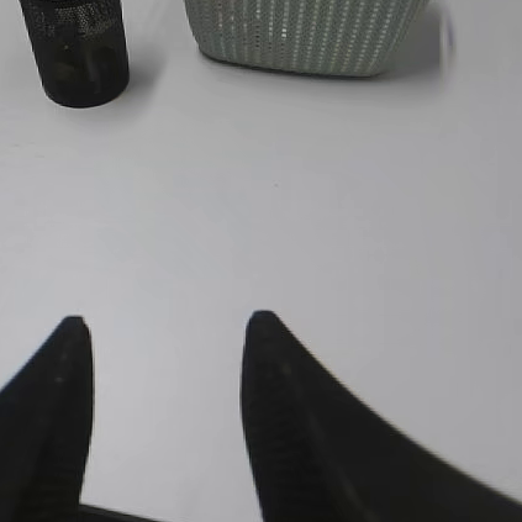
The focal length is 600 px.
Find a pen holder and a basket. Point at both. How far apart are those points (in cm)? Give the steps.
Pen holder: pixel (78, 40), depth ≈ 45.7 cm
Basket: pixel (336, 19), depth ≈ 46.0 cm
Offset across the image ≈ 19.5 cm
Depth offset = 46.0 - 45.7 = 0.3 cm
Distance = sqrt(offset across the image^2 + depth offset^2) = sqrt(19.5^2 + 0.3^2) = 19.5 cm
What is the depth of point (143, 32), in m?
0.560
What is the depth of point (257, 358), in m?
0.106
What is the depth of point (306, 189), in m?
0.431
